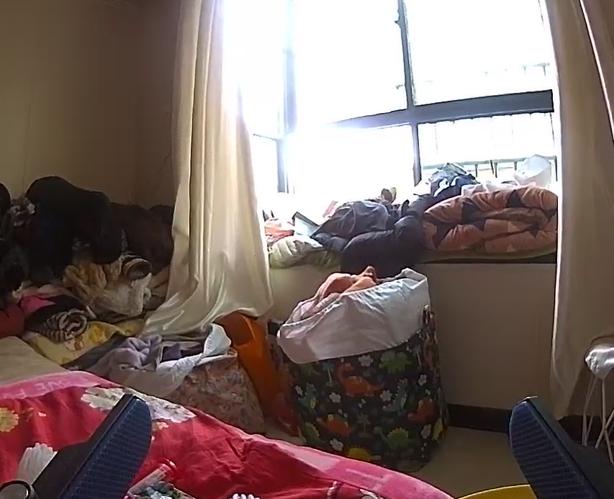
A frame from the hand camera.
Input: How far away does the surface at (605, 178) sit from the point where this was shot? Give it in centimeters.
Output: ~107.5 cm
Input: How far does the surface at (136, 165) lie from the point of view of this shot? Give it in centimeters.
Output: ~271.2 cm
Input: camera to the surface at (109, 164) distance pls
Give it in centimeters.
Output: ~262.5 cm
